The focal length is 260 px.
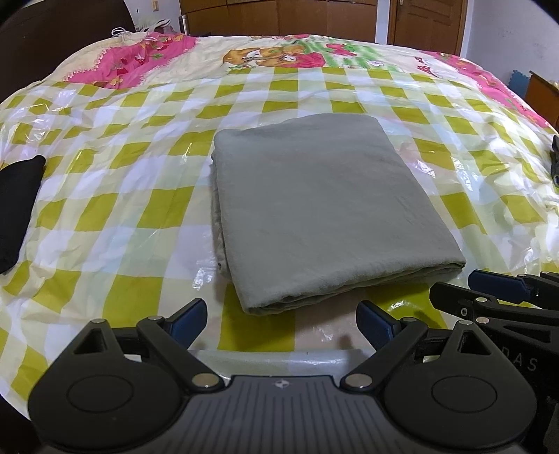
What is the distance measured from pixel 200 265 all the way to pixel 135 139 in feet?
0.95

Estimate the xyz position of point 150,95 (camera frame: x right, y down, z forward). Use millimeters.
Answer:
(-292, -327, 456)

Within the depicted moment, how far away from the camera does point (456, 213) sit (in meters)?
0.23

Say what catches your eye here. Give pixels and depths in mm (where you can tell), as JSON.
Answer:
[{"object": "pants", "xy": [314, 206], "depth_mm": 189}, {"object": "black garment", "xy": [17, 209]}, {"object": "quilt", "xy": [297, 66], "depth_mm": 535}]

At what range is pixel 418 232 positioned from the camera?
18.2cm

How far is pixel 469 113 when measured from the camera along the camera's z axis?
38.3cm

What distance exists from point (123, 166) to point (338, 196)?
29.7 centimetres

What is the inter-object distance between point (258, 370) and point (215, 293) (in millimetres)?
73

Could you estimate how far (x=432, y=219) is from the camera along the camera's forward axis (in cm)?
19.4

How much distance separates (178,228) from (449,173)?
1.070 ft

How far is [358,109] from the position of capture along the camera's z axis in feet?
1.21

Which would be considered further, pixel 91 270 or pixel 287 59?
pixel 287 59

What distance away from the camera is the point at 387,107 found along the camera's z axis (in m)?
0.38

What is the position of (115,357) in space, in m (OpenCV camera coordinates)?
(-0.049, 0.034, 0.060)

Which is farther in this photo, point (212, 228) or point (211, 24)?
point (211, 24)

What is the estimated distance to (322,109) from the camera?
36.5cm

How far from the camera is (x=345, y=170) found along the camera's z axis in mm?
218
